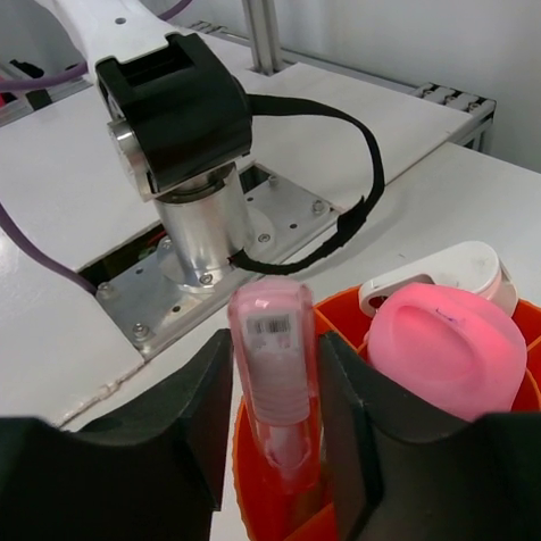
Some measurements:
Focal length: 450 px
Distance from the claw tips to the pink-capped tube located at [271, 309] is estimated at 1.0 inches.
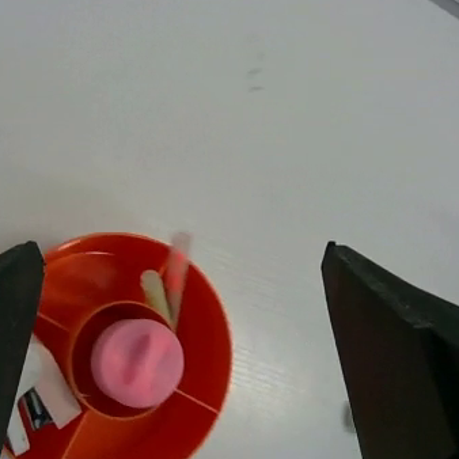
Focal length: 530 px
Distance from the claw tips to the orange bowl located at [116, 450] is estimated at 9.7 inches.
